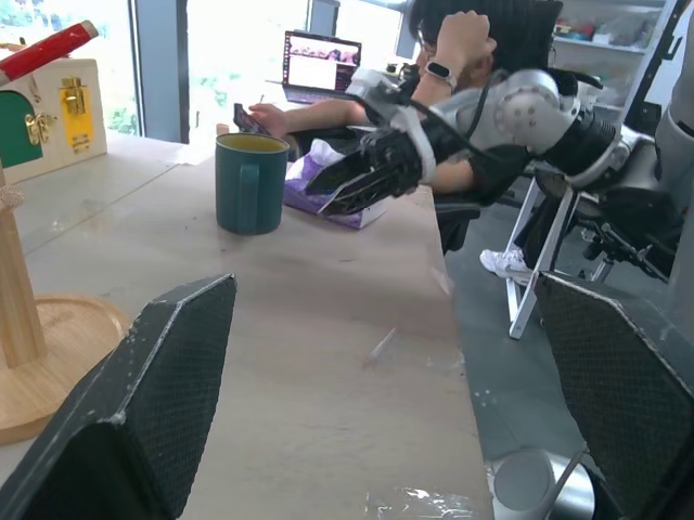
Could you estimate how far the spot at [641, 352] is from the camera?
Around 2.6 in.

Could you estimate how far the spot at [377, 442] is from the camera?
Around 9.8 in.

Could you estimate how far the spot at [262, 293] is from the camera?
Around 14.2 in.

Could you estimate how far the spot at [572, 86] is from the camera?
Around 14.1 in.

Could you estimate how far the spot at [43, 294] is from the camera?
Around 11.8 in.

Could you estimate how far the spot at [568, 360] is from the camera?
Around 3.2 in.

